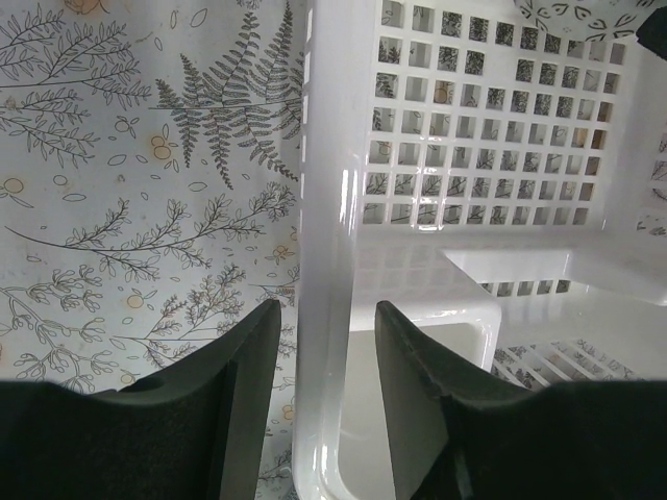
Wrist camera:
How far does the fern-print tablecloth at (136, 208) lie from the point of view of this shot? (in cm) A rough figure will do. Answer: It's 24 centimeters away.
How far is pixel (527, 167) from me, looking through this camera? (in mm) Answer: Estimated at 295 millimeters.
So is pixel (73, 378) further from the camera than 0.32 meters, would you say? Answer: no
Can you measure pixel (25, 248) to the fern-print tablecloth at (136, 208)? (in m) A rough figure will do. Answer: Straight line: 0.06 meters.
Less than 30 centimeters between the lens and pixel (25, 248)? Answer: yes
